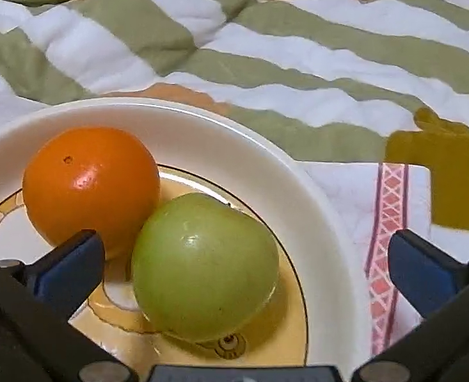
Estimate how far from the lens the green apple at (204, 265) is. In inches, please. ~6.5 inches.
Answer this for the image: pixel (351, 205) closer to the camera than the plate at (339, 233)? Nope.
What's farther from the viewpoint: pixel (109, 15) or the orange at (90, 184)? Pixel (109, 15).
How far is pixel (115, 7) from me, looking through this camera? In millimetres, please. ~541 millimetres.
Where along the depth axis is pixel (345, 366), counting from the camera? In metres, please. ~0.162 metres.
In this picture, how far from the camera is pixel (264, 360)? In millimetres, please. ~186 millimetres.
